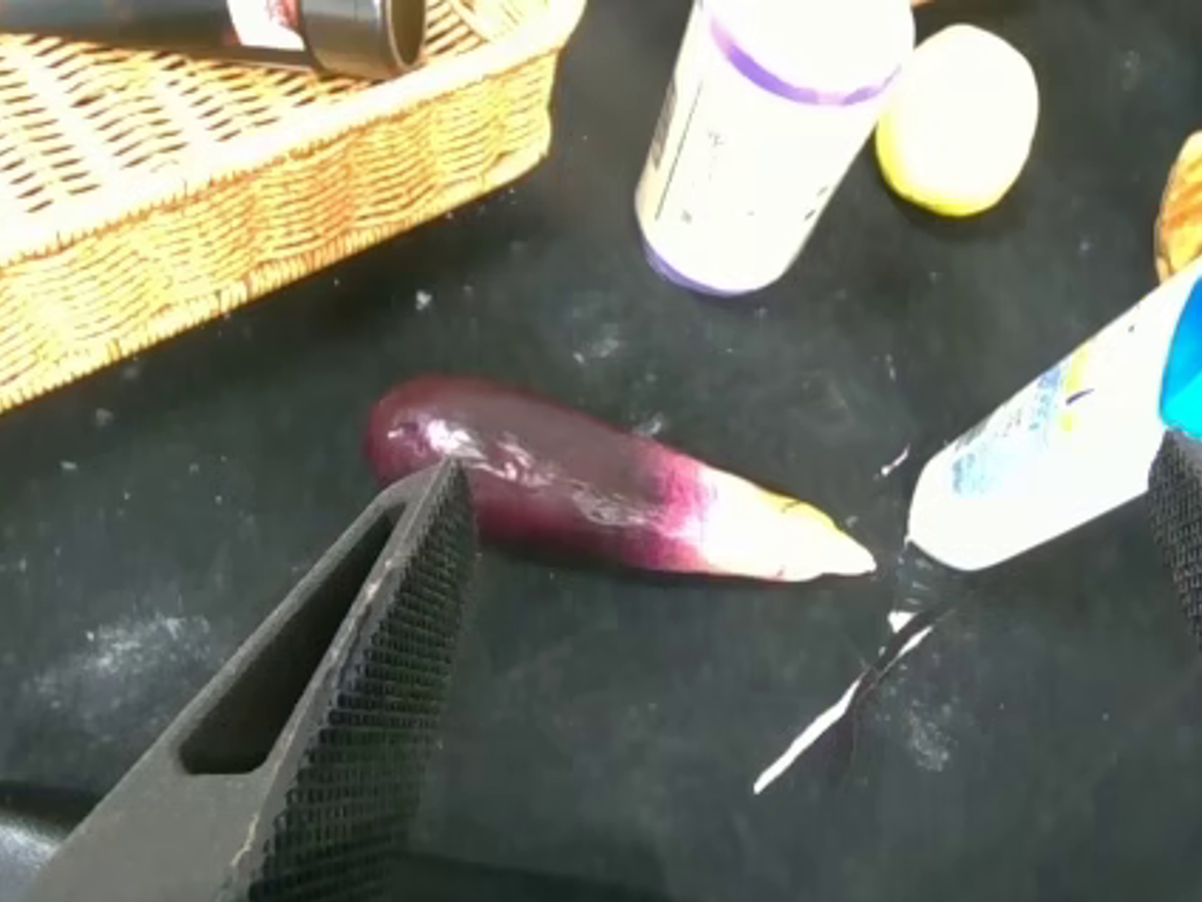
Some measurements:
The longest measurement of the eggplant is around 15 centimeters.
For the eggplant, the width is 4 centimeters.
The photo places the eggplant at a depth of 27 centimeters.
